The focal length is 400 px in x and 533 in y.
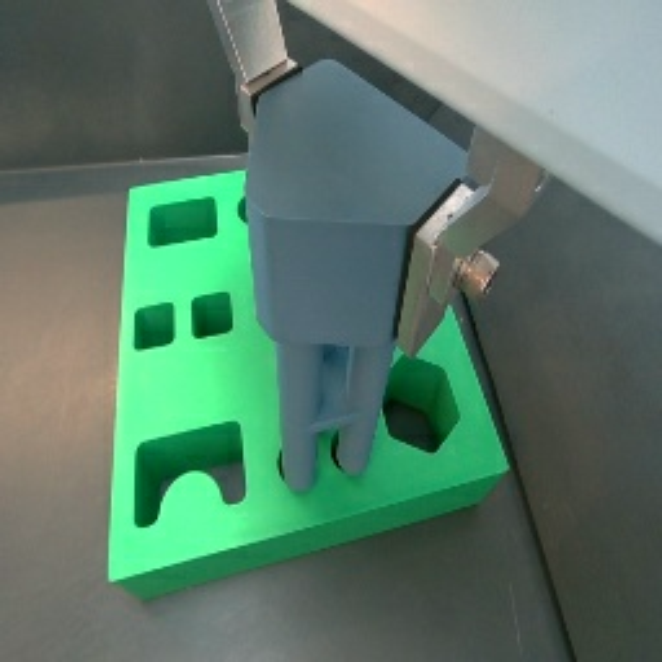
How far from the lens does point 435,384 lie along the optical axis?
0.281 m

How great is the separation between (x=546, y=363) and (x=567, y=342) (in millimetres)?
17

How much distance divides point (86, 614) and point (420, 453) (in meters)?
0.215

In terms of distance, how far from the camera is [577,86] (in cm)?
6.1

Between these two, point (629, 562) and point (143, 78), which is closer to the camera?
point (629, 562)

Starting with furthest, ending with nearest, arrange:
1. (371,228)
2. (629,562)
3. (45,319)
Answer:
1. (45,319)
2. (629,562)
3. (371,228)

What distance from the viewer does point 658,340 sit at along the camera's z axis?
0.799ft

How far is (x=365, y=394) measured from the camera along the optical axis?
0.180m

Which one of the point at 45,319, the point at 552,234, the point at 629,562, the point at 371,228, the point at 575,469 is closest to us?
the point at 371,228

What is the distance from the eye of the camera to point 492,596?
0.839ft

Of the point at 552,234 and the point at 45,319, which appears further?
the point at 45,319

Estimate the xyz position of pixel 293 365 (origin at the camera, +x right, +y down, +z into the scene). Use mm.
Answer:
(-11, 10, 155)

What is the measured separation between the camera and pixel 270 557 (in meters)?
0.246

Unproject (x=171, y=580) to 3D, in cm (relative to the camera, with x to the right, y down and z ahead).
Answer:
(-8.7, 10.8, 23.1)

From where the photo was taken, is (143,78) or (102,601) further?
(143,78)

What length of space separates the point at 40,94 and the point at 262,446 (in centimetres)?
34.6

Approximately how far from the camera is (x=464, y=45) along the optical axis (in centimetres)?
7.1

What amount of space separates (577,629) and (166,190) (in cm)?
36.9

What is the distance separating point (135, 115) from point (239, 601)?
350 millimetres

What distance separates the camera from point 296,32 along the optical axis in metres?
0.381

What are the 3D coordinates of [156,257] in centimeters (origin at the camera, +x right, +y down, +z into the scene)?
(-12.5, -4.1, 30.0)

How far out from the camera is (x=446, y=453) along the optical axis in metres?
0.243

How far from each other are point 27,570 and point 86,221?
23.4 cm
